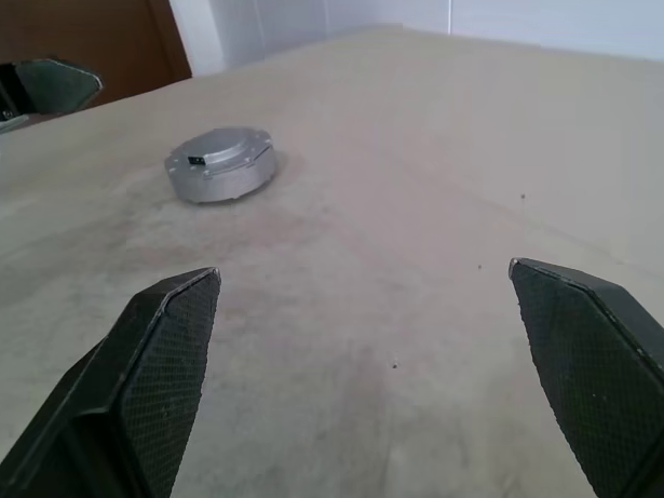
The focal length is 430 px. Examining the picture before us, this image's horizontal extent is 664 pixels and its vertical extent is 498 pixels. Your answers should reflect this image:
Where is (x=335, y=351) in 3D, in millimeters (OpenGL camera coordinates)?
(2, -52, -217)

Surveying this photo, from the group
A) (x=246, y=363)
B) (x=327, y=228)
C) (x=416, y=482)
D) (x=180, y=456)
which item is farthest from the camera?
(x=327, y=228)

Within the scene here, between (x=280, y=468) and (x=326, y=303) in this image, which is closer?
(x=280, y=468)

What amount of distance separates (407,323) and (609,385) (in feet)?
0.519

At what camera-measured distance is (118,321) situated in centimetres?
7.0

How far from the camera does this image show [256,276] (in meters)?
0.277

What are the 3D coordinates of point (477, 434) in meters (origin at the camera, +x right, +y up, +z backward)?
(0.059, -0.075, -0.172)

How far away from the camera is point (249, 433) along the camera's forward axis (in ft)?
0.616

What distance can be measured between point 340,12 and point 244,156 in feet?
2.385

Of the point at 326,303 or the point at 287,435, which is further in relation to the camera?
the point at 326,303

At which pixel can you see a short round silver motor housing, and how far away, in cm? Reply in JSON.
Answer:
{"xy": [220, 183], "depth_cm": 34.6}

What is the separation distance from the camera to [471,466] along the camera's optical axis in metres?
0.163

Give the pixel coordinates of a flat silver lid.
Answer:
(216, 148)

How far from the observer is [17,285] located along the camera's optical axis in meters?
0.304

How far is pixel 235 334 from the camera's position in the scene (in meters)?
0.238

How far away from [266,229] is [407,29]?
0.694 m

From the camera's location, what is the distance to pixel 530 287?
0.093 m

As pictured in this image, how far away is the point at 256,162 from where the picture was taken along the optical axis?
353 millimetres

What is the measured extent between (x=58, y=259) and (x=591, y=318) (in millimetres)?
357
